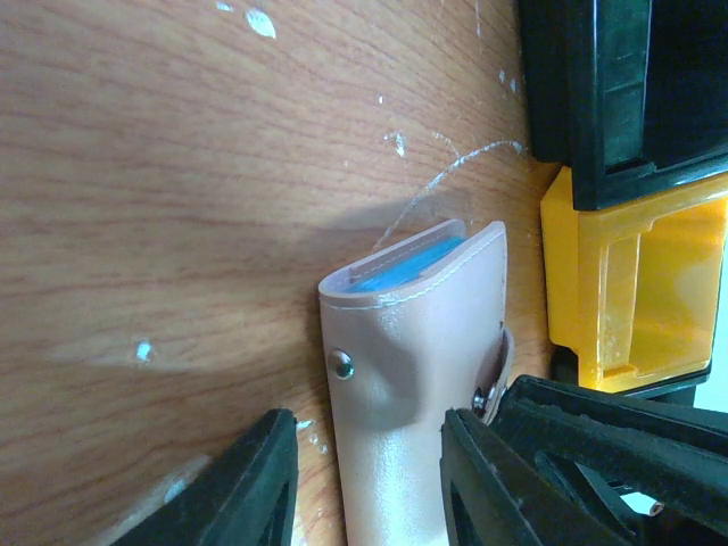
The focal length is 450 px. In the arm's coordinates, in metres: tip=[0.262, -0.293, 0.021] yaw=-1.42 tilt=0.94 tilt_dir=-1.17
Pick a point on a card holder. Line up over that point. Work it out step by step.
Card holder: pixel (413, 315)
Going straight down, the gripper lands at: (335, 423)
Gap right in the picture ~ 0.010 m
Gap up in the picture ~ 0.025 m
Picture right, in the arm's axes = (cos(yaw), sin(yaw)) = (cos(-1.42), sin(-1.42)) = (0.150, -0.989)
Picture up, in the arm's axes = (-sin(yaw), cos(yaw)) = (0.989, 0.150)
Move = gap right * picture right + gap up * picture up = 0.010 * (0.150, -0.989) + 0.025 * (0.989, 0.150) = (0.026, -0.006) m
Target = tip + move = (0.262, -0.293) + (0.026, -0.006) = (0.288, -0.299) m
Distance to move = sqrt(0.026**2 + (-0.006)**2) = 0.027 m
Lined up already (within 0.02 m)? 0.027 >= 0.02, so no
